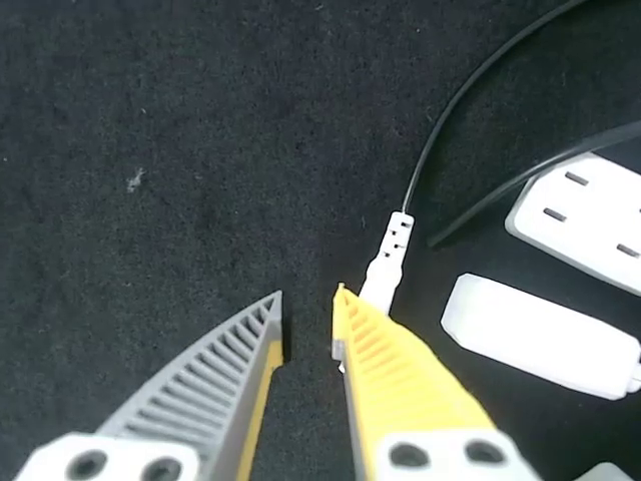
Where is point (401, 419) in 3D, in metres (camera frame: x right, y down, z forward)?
(0.017, 0.034, 0.084)

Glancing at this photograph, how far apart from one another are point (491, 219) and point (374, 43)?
7.3 centimetres

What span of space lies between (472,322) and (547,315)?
20 millimetres

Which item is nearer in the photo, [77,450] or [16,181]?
[77,450]

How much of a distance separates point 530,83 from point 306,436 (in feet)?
0.47

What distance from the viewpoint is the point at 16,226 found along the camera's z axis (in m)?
0.17

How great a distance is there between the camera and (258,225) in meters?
0.16

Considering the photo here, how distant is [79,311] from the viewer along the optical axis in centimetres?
17.1

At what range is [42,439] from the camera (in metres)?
0.17

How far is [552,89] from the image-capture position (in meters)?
0.15

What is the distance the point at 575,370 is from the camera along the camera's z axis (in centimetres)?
12.6

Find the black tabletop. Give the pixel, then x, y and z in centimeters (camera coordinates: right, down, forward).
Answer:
(149,121), at (-5.8, -4.1, 16.6)

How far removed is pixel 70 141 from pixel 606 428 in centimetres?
21.5

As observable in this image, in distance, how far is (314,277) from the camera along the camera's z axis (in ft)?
0.53

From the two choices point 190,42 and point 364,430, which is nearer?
point 364,430

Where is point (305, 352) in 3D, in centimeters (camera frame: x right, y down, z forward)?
(-0.1, 4.2, 16.4)

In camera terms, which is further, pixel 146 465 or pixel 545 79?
pixel 545 79

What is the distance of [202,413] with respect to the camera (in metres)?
0.09
